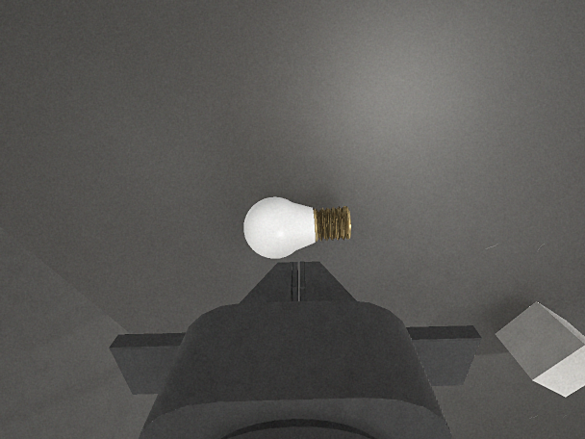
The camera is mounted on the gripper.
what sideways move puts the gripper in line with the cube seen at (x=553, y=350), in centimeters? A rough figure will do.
Right by 15 centimeters.
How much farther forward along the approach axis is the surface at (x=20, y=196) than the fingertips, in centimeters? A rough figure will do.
2 centimeters.
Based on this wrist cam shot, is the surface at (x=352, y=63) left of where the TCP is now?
No.
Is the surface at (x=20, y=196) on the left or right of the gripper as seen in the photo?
Left.
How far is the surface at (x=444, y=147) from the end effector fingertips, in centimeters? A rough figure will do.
9 centimeters.
